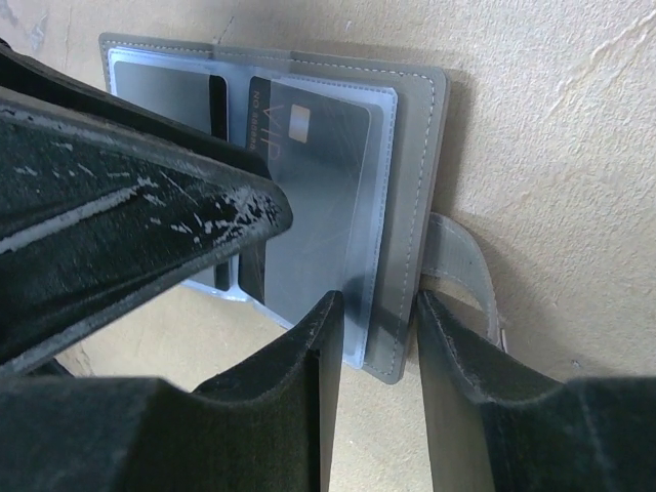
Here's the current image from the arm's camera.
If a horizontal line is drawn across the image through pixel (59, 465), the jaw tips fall above it.
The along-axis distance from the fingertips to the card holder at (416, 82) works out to 0.033 meters.
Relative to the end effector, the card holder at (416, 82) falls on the right.
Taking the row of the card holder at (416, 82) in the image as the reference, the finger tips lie below it.
